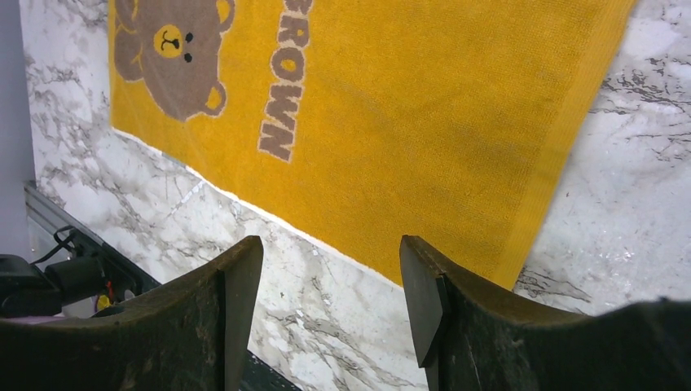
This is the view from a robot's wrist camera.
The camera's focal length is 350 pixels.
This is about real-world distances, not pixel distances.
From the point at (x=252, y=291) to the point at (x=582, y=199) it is 18.5 centimetres.
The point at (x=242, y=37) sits 30.9 centimetres from the camera.
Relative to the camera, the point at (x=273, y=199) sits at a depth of 32.4 centimetres.
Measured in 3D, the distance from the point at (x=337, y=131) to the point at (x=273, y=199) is 9.4 centimetres.
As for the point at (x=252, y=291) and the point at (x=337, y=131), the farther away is the point at (x=337, y=131).
